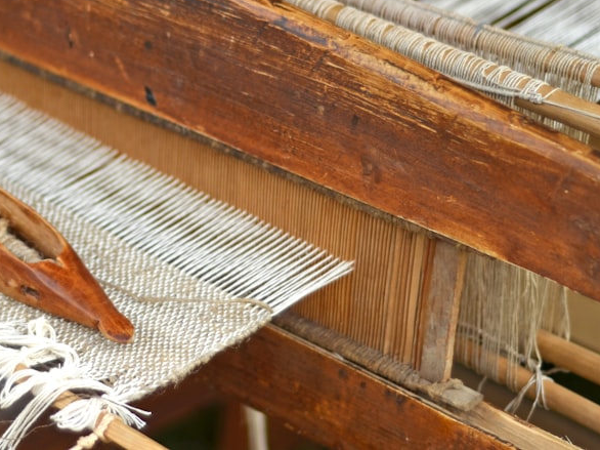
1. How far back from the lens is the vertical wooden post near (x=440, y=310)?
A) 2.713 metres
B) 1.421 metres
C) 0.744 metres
B)
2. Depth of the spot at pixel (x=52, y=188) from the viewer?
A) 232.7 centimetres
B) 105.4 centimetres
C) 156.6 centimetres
C)
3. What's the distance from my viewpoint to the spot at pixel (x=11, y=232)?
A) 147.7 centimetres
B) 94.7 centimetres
A)
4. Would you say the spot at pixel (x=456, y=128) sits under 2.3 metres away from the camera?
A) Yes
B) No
A)
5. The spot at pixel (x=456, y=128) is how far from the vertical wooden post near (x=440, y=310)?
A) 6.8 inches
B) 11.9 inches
A)
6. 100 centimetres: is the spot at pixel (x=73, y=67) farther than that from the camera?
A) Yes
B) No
A)
